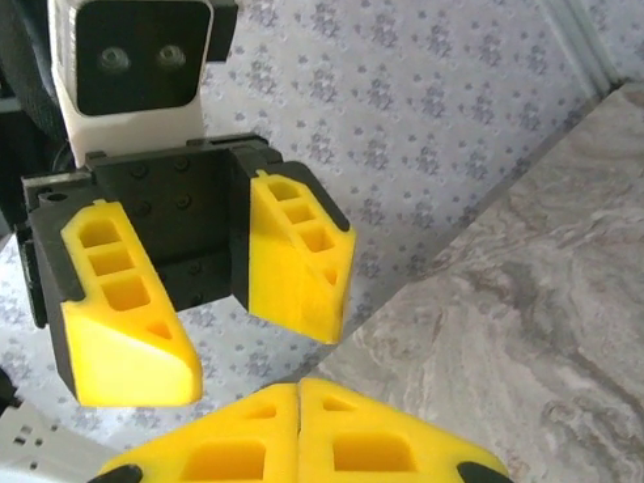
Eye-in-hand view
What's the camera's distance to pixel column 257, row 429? Estimated at 0.074 metres.
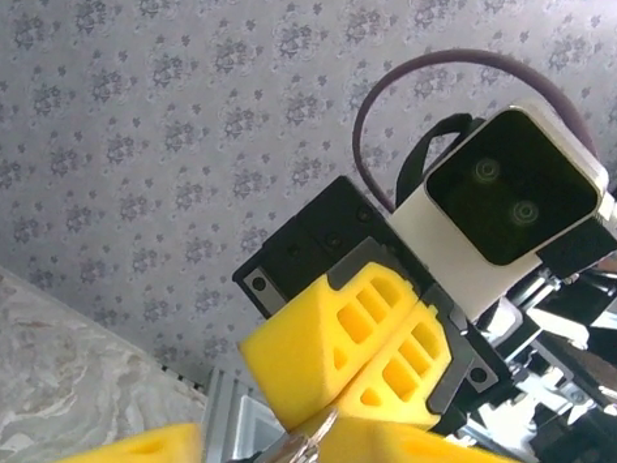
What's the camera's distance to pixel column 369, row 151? Estimated at 0.731 metres.
